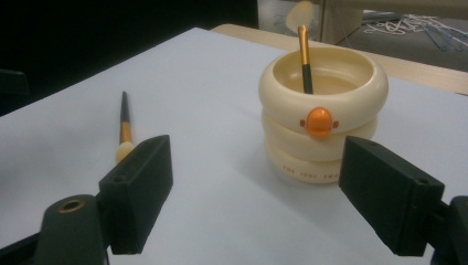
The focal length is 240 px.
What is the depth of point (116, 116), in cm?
37.0
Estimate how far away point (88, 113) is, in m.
0.389
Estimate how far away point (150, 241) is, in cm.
21.7
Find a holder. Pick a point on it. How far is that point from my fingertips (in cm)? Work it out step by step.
Where the fingertips would meet: at (252, 146), depth ≈ 11.2 cm
Holder: at (322, 129), depth ≈ 17.0 cm
Forward = object depth - fingertip depth = 17.0 - 11.2 = 5.8 cm
Right of the fingertips ≈ 5.4 cm
Down from the fingertips ≈ -0.8 cm
Total distance = √(forward² + right² + down²) = √(5.8² + 5.4² + (-0.8)²) = 8.0 cm
